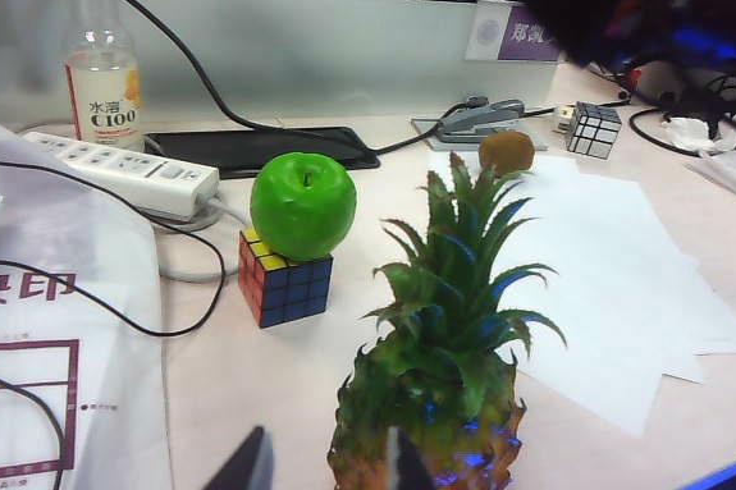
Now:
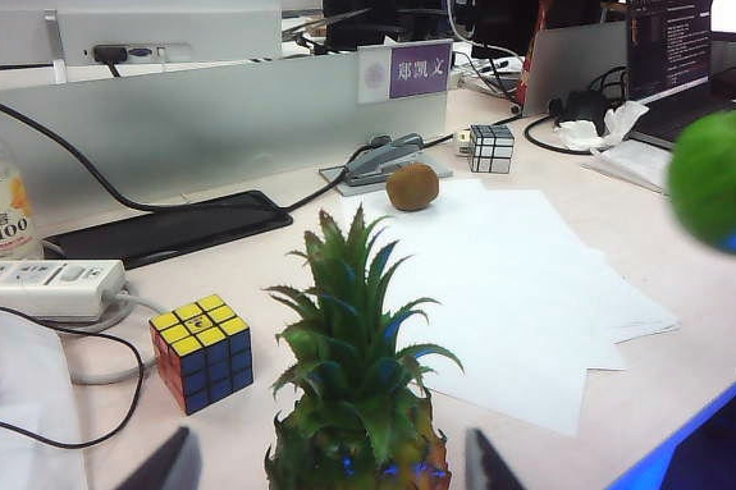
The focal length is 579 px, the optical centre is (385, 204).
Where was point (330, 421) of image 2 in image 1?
[420, 364]
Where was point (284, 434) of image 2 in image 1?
[367, 366]
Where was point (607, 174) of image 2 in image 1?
[712, 180]
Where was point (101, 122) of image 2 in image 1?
[216, 31]
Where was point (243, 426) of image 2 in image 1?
[312, 350]
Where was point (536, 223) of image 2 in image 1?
[629, 216]
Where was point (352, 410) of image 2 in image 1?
[447, 358]
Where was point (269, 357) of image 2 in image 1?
[340, 291]
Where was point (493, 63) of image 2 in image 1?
hidden
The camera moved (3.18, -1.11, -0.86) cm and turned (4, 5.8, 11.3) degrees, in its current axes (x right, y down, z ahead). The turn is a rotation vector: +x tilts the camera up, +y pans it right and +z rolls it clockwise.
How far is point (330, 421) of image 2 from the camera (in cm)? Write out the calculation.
Match in image 1: (420, 364)
Lens distortion: small
With the camera's turn undone = (420, 364) rotated by (-4, -5.8, -11.3) degrees = (397, 403)
Disparity in x = 397 - 330 = 67 px
Pixels from centre = 397 - 385 = 12 px
Depth = (focal length * move right - pixels from centre * move ahead) / disparity = (579 * 3.18 - 12 * (-0.86)) / 67 = (1841.22 - (-10.32)) / 67 = 1851.54 / 67 = 27.6 cm
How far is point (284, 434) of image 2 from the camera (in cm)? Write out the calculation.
Match in image 1: (367, 366)
Lens distortion: small
With the camera's turn undone = (367, 366) rotated by (-4, -5.8, -11.3) degrees = (344, 418)
Disparity in x = 344 - 284 = 60 px
Pixels from centre = 344 - 385 = -41 px
Depth = (focal length * move right - pixels from centre * move ahead) / disparity = (579 * 3.18 - (-41) * (-0.86)) / 60 = (1841.22 - 35.26) / 60 = 1805.96 / 60 = 30.1 cm
